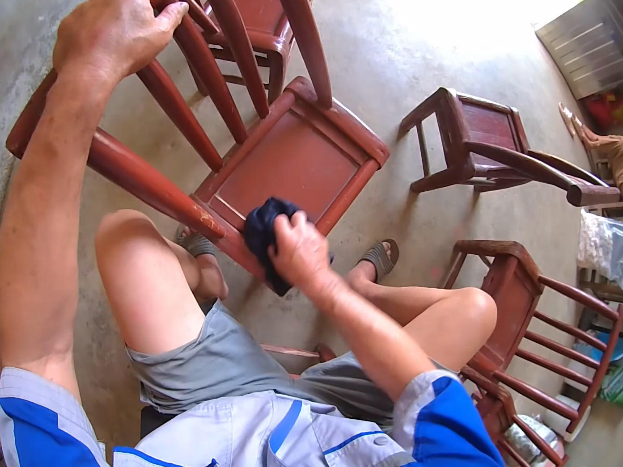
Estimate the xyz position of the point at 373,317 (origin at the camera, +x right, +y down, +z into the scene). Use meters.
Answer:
(0.090, 0.119, 0.376)

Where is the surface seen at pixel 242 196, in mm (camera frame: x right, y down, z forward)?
(-126, -68, 492)

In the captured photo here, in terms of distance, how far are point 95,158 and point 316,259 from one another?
0.337 metres

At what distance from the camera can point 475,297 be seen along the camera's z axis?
41.5 cm

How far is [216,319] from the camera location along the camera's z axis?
0.432 m

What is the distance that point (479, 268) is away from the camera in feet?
3.152

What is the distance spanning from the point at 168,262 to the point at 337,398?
1.143 ft

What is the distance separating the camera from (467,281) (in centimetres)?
94.0

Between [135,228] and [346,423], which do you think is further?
[135,228]

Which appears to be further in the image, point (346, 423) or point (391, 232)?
point (391, 232)

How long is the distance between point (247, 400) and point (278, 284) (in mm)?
237

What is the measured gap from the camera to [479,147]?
562mm

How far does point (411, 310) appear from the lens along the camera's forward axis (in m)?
0.512

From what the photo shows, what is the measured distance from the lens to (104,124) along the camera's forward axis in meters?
0.688

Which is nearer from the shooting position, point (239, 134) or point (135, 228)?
point (135, 228)

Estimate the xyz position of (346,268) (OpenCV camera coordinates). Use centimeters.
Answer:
(11.0, 10.7, 84.7)

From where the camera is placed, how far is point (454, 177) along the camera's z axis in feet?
2.168

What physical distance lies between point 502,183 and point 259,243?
0.922 meters

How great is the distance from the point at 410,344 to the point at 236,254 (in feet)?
1.071

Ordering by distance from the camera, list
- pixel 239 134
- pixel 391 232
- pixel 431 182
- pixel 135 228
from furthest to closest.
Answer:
pixel 391 232 → pixel 431 182 → pixel 239 134 → pixel 135 228

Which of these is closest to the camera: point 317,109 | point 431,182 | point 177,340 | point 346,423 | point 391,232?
point 346,423

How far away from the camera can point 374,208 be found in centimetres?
86.7

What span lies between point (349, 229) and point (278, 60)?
1.735ft
